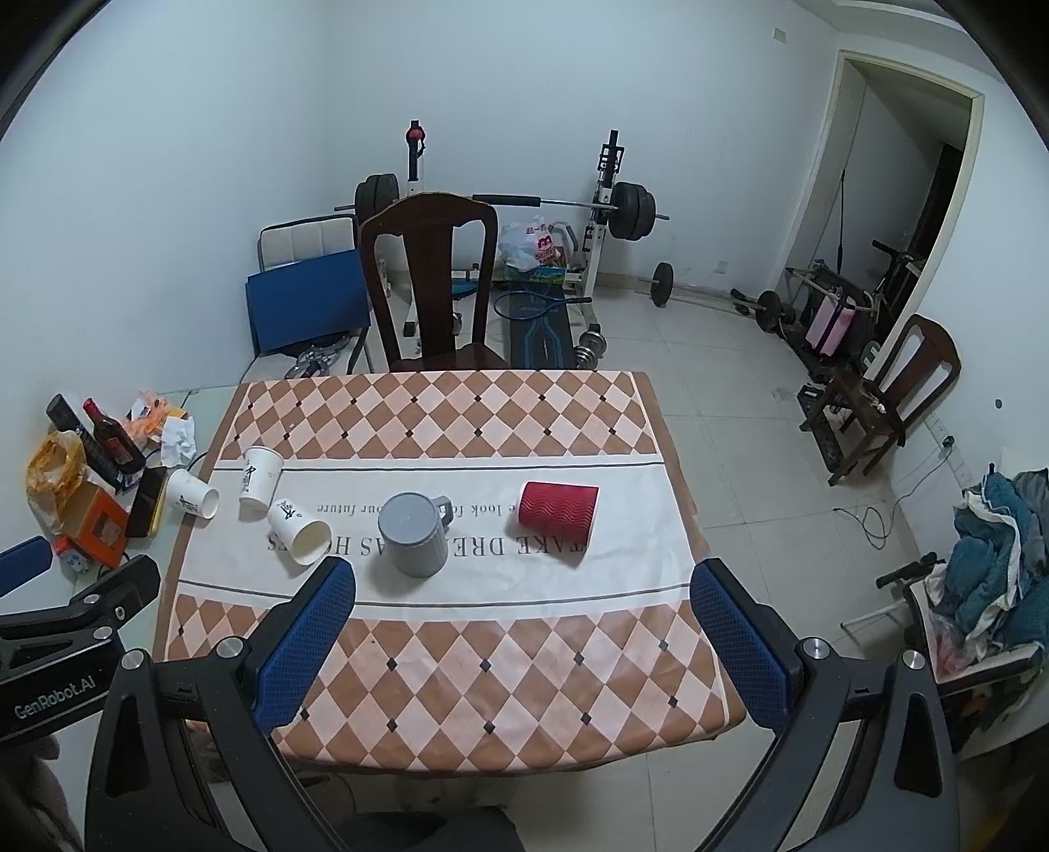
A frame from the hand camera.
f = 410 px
Would pushing the white paper cup at pixel <300, 531> toward the red ribbed paper cup at pixel <551, 510> send it rightward in this image? -> Yes
Which way would a fan aimed from the red ribbed paper cup at pixel <551, 510> at the white paper cup at pixel <300, 531> push the air, right or left as seen by the camera? -> Left
